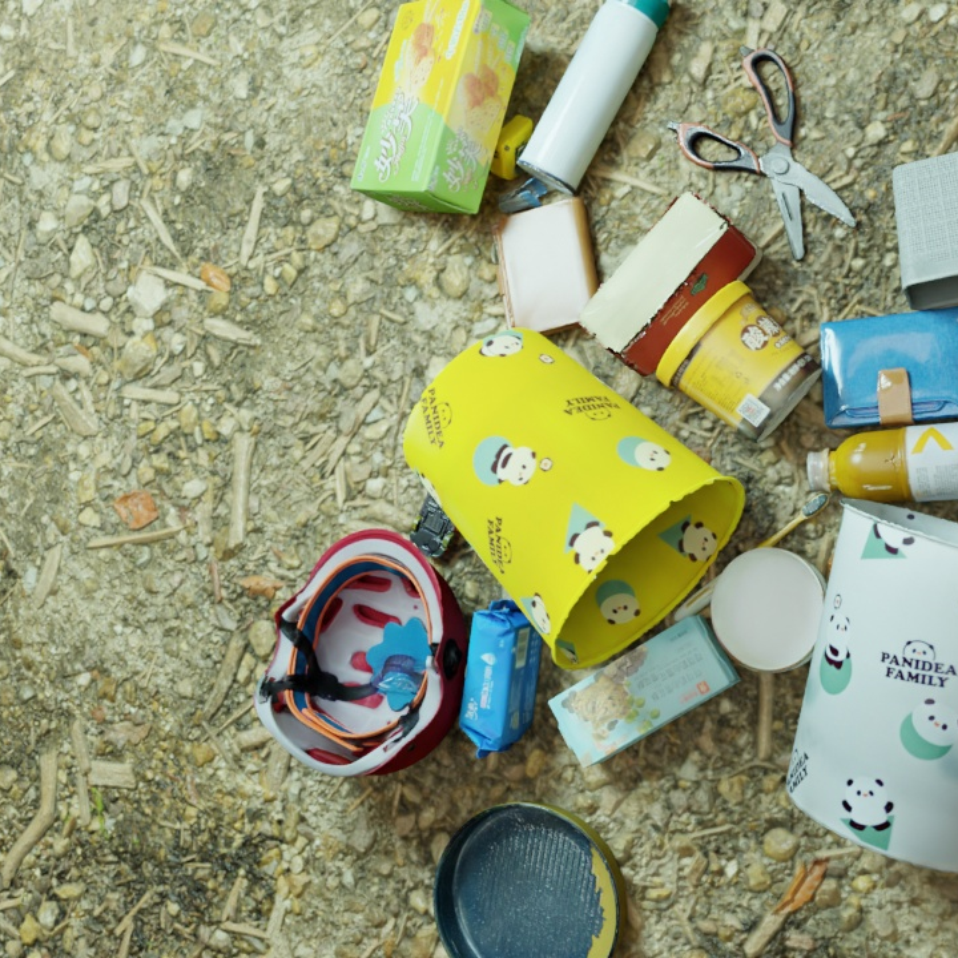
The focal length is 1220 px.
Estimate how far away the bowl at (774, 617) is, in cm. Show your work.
Edges: (767, 546), (767, 672)
True span ≈ 11.6 cm
Apparent span = 672 - 546 = 126 px
Depth = focal length * true span / apparent span = 1220 * 11.6 / 126 = 112.3 cm
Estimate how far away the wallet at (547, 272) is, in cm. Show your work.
Edges: (547, 204), (547, 332)
True span ≈ 13.2 cm
Apparent span = 332 - 204 = 128 px
Depth = focal length * true span / apparent span = 1220 * 13.2 / 128 = 125.8 cm
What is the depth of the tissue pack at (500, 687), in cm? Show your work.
Edges: (505, 597), (484, 756)
True span ≈ 15.9 cm
Apparent span = sqrt((505 - 484)^2 + (756 - 597)^2) = 160 px
Depth = focal length * true span / apparent span = 1220 * 15.9 / 160 = 121.2 cm
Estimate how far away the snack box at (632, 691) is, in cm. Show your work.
Edges: (563, 739), (720, 645)
True span ≈ 17.6 cm
Apparent span = sqrt((720 - 563)^2 + (739 - 645)^2) = 183 px
Depth = focal length * true span / apparent span = 1220 * 17.6 / 183 = 117.3 cm
